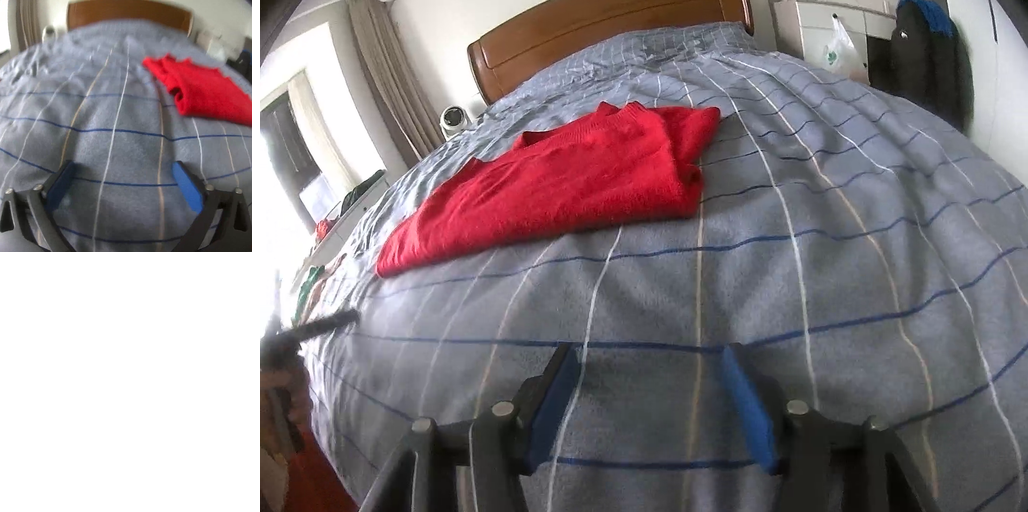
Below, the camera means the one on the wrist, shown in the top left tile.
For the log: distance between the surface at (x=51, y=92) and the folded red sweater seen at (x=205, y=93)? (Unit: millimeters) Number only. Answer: 228
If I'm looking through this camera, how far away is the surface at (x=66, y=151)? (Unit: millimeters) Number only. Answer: 90
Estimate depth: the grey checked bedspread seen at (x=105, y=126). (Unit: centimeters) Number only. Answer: 11.1
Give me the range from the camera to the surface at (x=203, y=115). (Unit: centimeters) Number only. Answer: 12.9
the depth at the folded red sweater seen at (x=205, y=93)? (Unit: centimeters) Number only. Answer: 14.7
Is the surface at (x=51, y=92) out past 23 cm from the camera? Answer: No.
